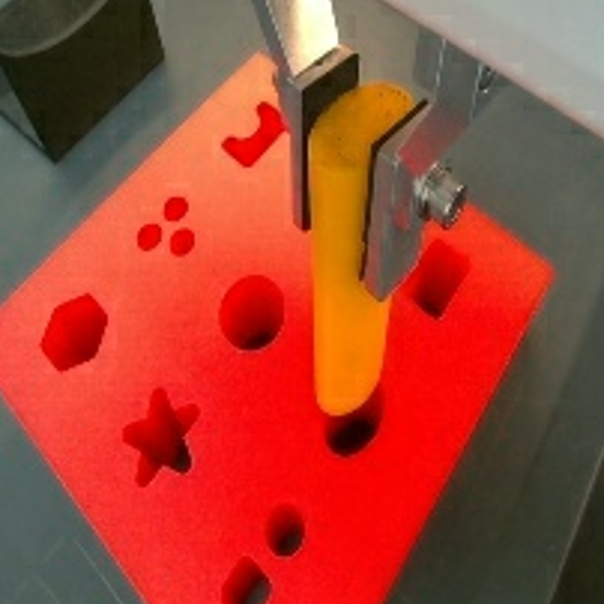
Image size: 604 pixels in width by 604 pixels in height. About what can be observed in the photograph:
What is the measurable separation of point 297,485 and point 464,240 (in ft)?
0.457

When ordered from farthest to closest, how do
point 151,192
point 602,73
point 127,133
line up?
1. point 127,133
2. point 151,192
3. point 602,73

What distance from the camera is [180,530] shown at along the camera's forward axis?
0.684ft

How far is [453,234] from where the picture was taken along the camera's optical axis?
0.869ft

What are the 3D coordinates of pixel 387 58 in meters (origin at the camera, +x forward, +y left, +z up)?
(0.403, -0.073, 0.156)

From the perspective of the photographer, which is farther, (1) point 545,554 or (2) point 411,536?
(1) point 545,554

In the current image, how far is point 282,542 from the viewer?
0.742 feet

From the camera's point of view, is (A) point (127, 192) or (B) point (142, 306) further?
(A) point (127, 192)

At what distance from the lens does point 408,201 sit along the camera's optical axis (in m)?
0.112

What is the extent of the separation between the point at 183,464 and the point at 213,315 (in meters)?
0.064

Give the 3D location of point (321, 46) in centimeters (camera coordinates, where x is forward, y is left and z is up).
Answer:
(12.6, -0.5, 5.1)

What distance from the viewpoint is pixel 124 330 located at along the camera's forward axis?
0.827ft

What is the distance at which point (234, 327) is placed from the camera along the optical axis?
0.887ft

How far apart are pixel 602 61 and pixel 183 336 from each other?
21.7cm

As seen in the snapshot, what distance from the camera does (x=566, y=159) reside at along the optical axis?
1.145 ft

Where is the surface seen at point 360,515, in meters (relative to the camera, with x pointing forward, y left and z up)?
(0.206, -0.026, -0.072)

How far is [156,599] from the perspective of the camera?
0.647 feet

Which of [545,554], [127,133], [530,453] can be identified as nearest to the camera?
[545,554]

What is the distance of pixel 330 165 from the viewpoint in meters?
0.120

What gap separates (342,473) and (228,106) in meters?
0.200

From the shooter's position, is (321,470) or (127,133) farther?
(127,133)

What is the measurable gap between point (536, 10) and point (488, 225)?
0.711 feet

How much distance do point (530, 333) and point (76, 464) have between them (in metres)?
0.266
